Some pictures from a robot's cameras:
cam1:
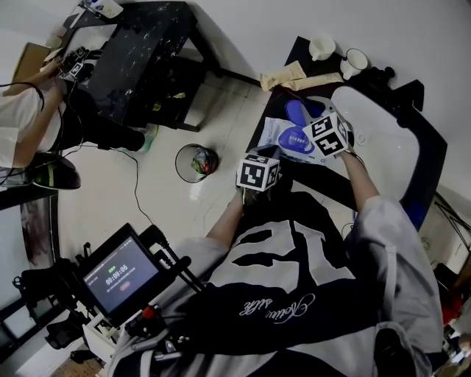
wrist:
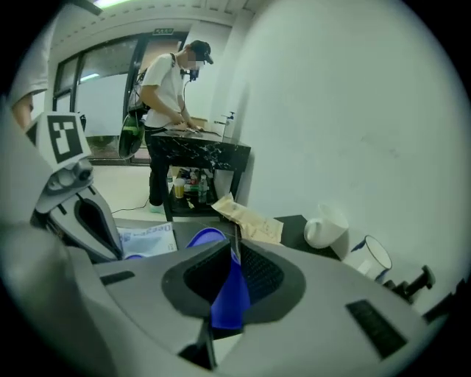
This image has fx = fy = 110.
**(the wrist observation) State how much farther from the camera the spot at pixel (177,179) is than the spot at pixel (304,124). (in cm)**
49.4cm

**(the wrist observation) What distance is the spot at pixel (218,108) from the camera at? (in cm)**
123.0cm

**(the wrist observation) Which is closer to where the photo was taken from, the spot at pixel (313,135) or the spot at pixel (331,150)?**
the spot at pixel (331,150)

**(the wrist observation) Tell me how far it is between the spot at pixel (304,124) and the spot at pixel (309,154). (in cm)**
10.1cm

